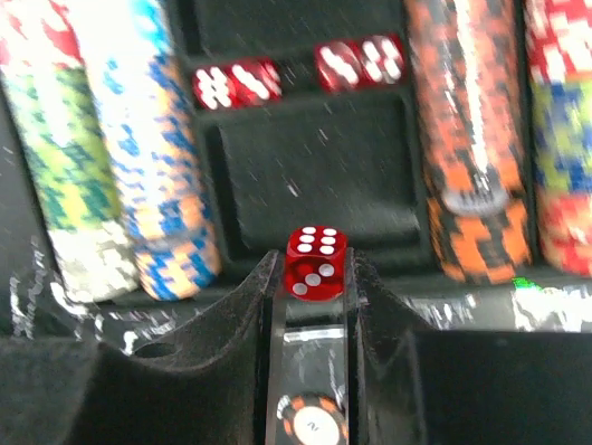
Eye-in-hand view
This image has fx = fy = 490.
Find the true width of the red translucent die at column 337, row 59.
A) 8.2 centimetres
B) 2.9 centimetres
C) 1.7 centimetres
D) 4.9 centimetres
C
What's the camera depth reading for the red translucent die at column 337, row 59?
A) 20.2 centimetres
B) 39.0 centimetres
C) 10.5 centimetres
A
